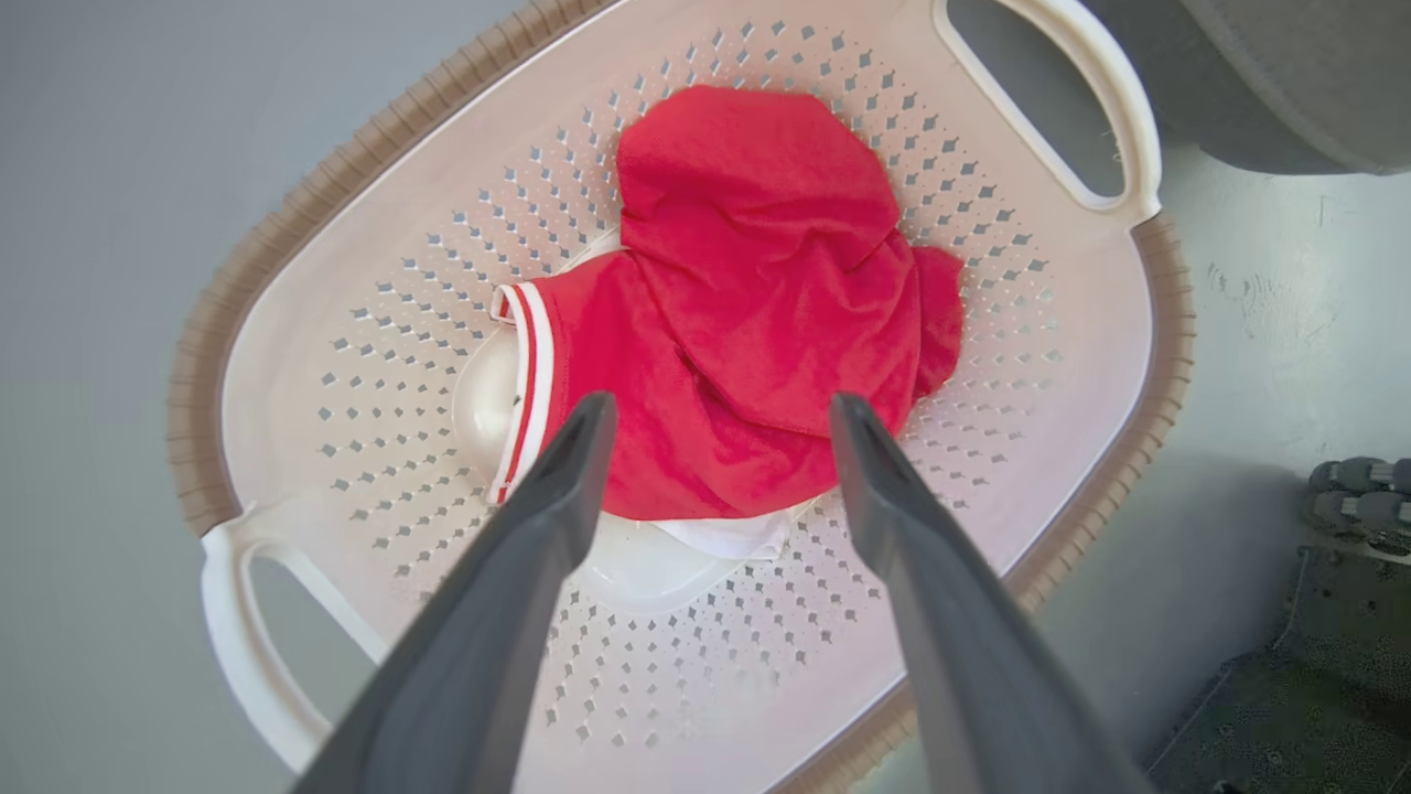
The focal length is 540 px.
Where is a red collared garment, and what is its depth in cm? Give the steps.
Location: (761, 319)
Edges: (724, 87), (730, 519)
Apparent size = sqrt((730 - 724)**2 + (519 - 87)**2) = 432 px
Real size ~ 18.2 cm
Depth = focal length * real size / apparent size = 540 * 18.2 / 432 = 22.8 cm
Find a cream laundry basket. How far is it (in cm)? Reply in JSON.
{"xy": [365, 276], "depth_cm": 18.4}
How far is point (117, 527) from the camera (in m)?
0.249
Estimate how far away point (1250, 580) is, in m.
0.351
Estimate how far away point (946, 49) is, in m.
0.185
